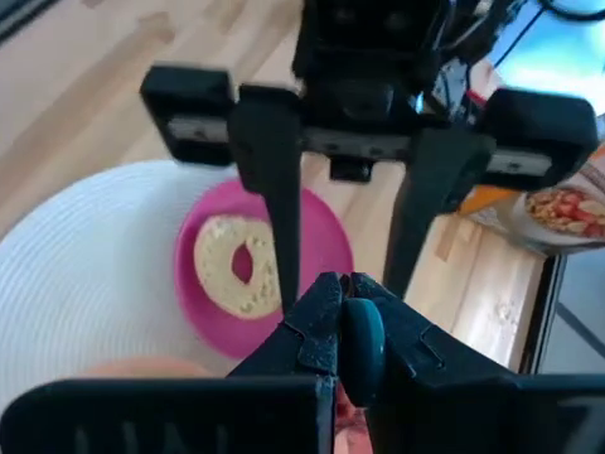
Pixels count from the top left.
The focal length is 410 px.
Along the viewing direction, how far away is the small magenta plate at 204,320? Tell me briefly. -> Roughly 15.2 inches from the viewpoint.
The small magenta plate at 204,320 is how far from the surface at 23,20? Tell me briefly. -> About 13.0 inches, straight-line.
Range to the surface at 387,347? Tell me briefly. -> Looks like 2.8 inches.
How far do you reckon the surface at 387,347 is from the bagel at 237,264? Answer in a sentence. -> It comes to 13.7 inches.
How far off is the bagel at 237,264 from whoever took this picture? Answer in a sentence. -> It's 16.1 inches away.
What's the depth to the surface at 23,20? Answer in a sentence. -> The surface at 23,20 sits about 15.5 inches away.
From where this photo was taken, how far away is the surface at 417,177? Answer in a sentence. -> I'd estimate 6.2 inches.
